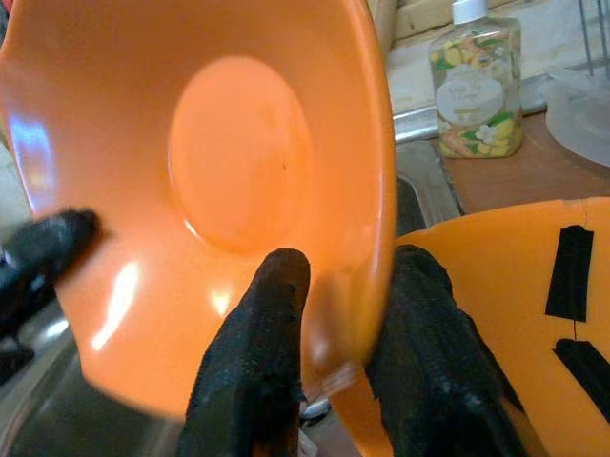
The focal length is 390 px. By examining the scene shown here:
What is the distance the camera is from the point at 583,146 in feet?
1.047

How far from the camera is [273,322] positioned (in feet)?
0.219

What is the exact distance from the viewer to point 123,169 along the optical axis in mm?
210

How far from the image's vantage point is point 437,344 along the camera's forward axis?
61 mm

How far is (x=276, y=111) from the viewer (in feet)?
0.476

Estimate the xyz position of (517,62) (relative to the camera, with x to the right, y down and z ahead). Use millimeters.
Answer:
(195, -150, 348)

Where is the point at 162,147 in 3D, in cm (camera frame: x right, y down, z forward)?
(-7.5, -4.2, 20.4)

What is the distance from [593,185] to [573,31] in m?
0.225

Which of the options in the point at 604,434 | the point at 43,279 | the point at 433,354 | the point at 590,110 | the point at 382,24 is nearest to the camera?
the point at 433,354

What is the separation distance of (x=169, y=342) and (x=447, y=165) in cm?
33.5

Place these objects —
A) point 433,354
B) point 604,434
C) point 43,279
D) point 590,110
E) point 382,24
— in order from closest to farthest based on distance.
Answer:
point 433,354 → point 604,434 → point 43,279 → point 590,110 → point 382,24

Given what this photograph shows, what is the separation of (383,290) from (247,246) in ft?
0.370

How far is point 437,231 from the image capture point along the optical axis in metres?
0.281

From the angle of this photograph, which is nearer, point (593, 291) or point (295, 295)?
point (295, 295)

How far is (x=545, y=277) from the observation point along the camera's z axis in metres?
0.224

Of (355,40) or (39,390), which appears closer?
(355,40)

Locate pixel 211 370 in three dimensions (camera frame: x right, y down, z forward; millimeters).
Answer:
(-15, 24, 63)

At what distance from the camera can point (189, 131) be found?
7.46 inches

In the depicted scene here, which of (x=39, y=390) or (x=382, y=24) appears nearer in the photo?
(x=39, y=390)

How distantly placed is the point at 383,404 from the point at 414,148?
423 mm

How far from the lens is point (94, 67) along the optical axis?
0.190 m

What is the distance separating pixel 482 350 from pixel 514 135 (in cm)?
37.2

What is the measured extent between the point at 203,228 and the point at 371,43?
0.145m
